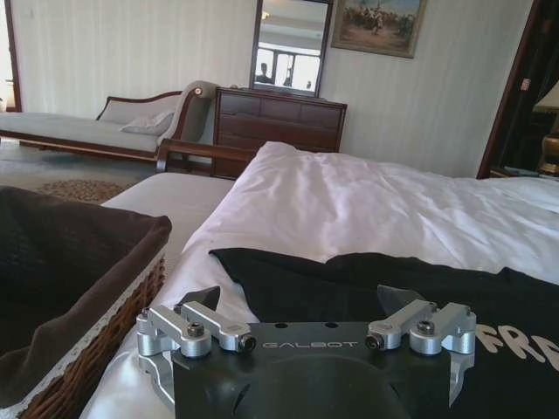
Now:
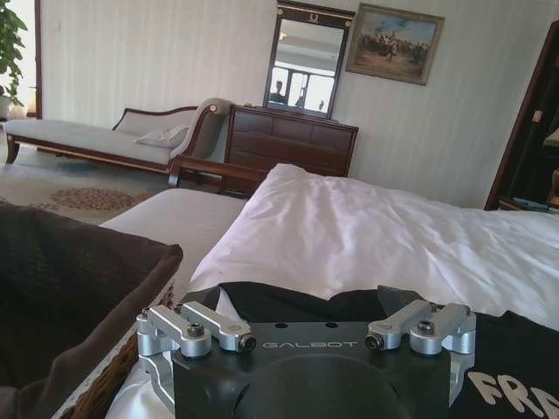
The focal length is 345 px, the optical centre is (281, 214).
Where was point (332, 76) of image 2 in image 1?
[318, 55]
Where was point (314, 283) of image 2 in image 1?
[308, 250]
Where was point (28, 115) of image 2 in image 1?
[7, 110]
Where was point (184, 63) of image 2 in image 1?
[166, 46]
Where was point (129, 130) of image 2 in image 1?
[114, 119]
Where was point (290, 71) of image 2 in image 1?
[275, 52]
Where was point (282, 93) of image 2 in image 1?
[268, 75]
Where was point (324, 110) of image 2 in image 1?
[311, 89]
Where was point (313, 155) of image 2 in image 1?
[302, 135]
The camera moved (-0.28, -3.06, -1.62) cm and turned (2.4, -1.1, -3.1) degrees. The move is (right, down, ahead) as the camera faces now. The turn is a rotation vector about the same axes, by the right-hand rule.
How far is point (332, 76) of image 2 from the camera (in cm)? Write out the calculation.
In image 1: (318, 55)
Lens distortion: small
Without the rotation = (318, 55) rotated by (-2.4, 1.1, 3.1) degrees = (332, 74)
Shift in y = 74 − 76 = -2 px, too small to triangulate
Depth by eye ≈ 331.5 cm
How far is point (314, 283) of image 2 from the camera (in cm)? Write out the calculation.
In image 1: (308, 250)
Lens distortion: small
Without the rotation = (308, 250) rotated by (-2.4, 1.1, 3.1) degrees = (312, 266)
Shift in y = 266 − 283 = -17 px
Pixels from centre = 266 − 214 = 52 px
Depth = (focal length × move down − pixels from centre × move ahead) ÷ shift = (345 × (-3.06) − 52 × (-1.62)) ÷ (-17) = (-1055.7 − (-84.24)) ÷ (-17) = -971.46 ÷ (-17) = 57.1 cm
